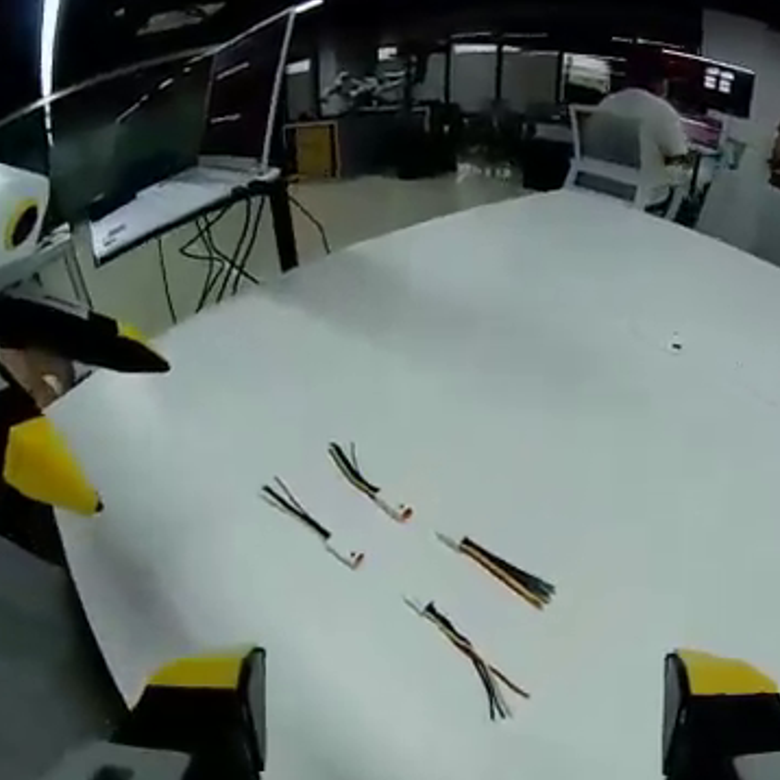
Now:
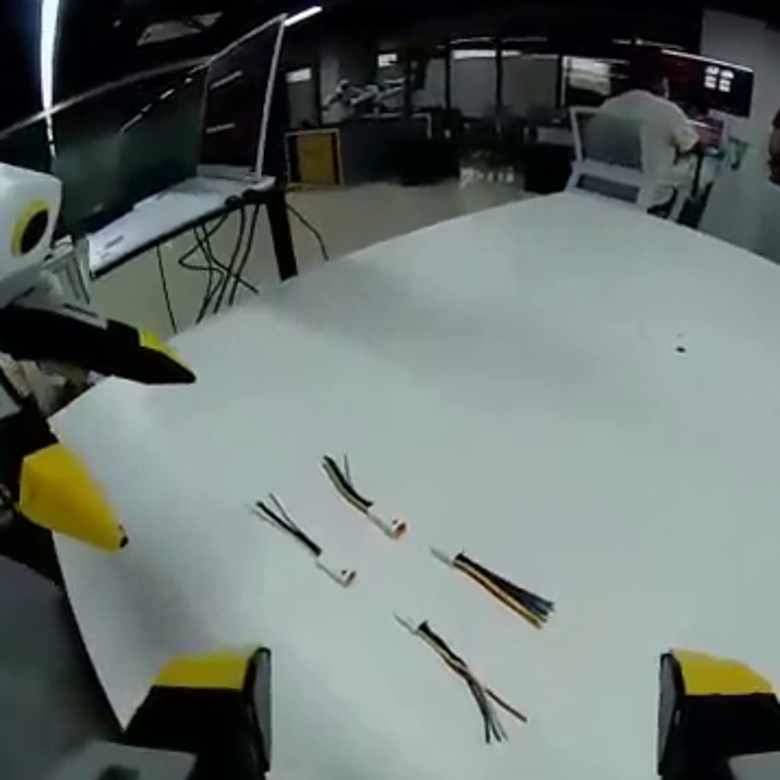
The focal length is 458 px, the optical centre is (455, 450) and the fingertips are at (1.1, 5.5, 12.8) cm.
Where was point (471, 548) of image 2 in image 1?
[474, 533]
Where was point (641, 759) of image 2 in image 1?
[645, 754]
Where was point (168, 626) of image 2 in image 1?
[175, 610]
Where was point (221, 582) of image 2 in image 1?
[228, 566]
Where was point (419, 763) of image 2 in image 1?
[426, 741]
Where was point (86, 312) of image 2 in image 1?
[69, 304]
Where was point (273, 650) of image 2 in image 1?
[269, 647]
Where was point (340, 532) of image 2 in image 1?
[348, 516]
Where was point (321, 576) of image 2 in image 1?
[329, 558]
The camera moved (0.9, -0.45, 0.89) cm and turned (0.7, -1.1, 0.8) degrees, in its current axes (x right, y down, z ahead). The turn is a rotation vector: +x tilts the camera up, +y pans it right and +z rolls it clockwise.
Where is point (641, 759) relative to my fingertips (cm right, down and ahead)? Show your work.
Same point in image 1: (645, 754)
Lens distortion: too large to triangulate
Depth ≈ 18.2 cm
Right of the camera ≈ 9.6 cm
Down from the camera ≈ 15.9 cm
Offset = (right, down, depth) − fingertips = (9.6, 15.9, 18.2) − (1.1, 5.5, 12.8) = (8.5, 10.4, 5.4) cm
Is that point where the fingertips would close? no
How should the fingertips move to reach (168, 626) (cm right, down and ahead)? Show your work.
Same point in image 1: (175, 610)
Lens distortion: too large to triangulate
Depth ≈ 23.4 cm
Right of the camera ≈ -18.2 cm
Down from the camera ≈ 11.2 cm
Offset = (right, down, depth) − fingertips = (-18.2, 11.2, 23.4) − (1.1, 5.5, 12.8) = (-19.3, 5.7, 10.6) cm
Is that point where the fingertips would close? no
